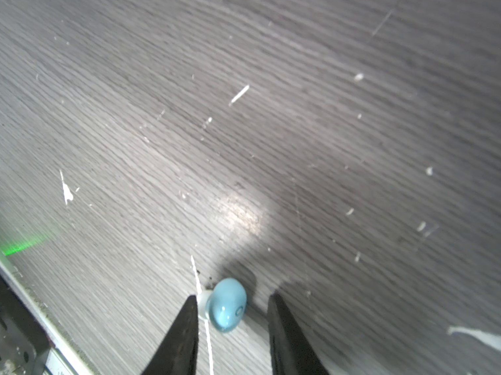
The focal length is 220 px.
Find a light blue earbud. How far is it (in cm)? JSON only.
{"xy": [226, 307], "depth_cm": 9.2}
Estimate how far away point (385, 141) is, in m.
0.073
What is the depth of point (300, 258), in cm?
8.9
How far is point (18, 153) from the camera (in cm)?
15.8
